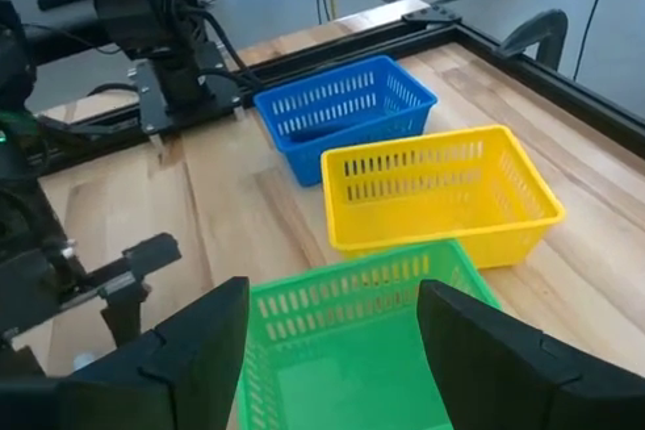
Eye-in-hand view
In comparison with the yellow bin located at (x=443, y=191), is the green bin located at (x=344, y=363) positioned left or right in the photo?
Left.

up or down in the image to move the gripper away from the green bin located at (x=344, y=363)?
Up.

Does 6cm of forward motion overshoot the green bin located at (x=344, y=363), in terms of where the gripper's fingertips end up? (Y/N)
N.

Using the green bin located at (x=344, y=363) as the anchor, which vertical direction in the image is the yellow bin located at (x=443, y=191)? Answer up or down.
Up.

